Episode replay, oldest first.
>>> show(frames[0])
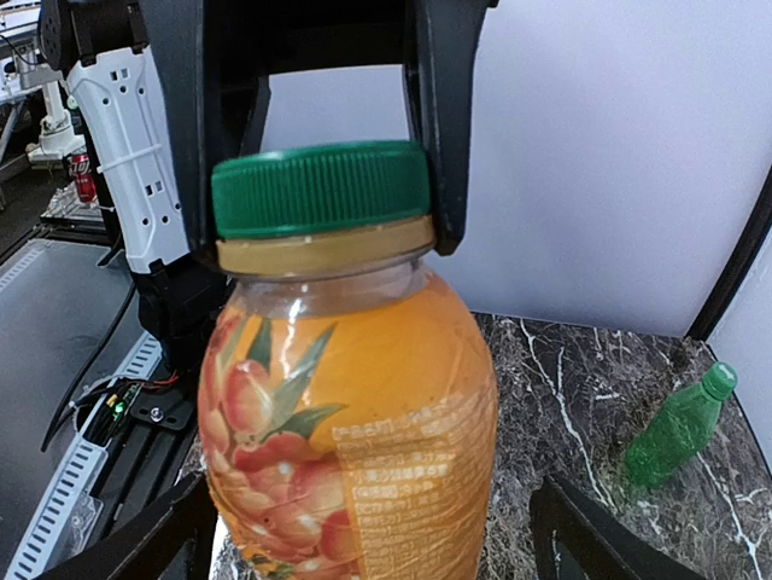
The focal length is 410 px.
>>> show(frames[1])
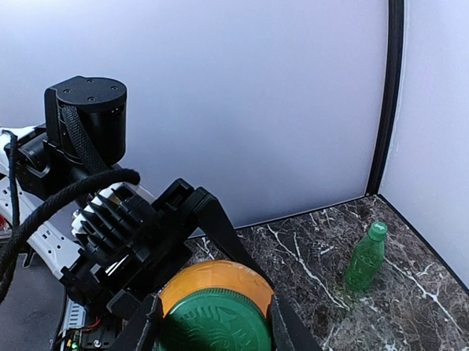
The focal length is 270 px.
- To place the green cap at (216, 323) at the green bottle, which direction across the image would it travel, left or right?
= right
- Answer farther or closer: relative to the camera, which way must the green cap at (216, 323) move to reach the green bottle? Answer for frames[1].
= farther
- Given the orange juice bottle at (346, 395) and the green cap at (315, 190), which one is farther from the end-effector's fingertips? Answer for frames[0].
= green cap
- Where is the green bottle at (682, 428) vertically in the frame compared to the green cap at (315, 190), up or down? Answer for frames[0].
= down
